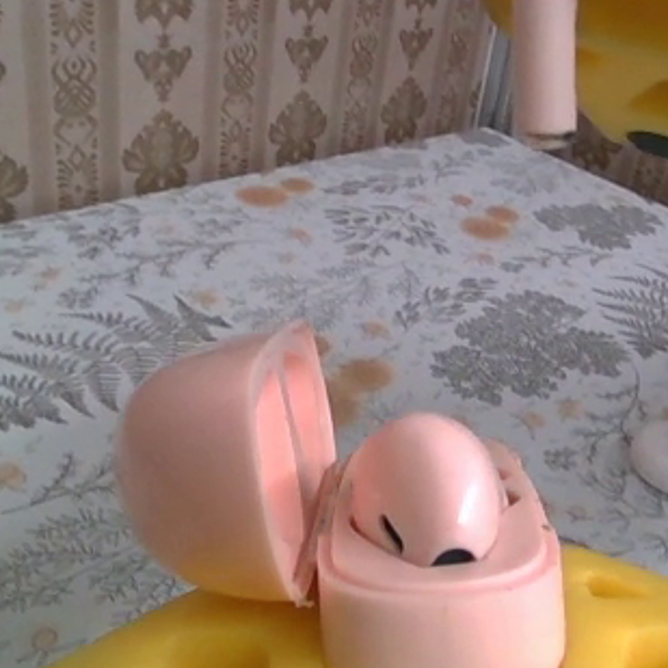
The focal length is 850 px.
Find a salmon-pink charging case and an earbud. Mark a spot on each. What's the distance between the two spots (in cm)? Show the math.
Salmon-pink charging case: pixel (442, 653), depth ≈ 6.1 cm
Earbud: pixel (426, 491), depth ≈ 6.7 cm
Gap across the image ≈ 1.0 cm
Depth gap = 6.7 - 6.1 = 0.6 cm
Total distance = √(gap across the image² + depth gap²) = √(1.0² + 0.6²) = 1.2 cm
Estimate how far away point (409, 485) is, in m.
0.067
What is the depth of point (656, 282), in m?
0.664
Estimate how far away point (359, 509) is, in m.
0.070
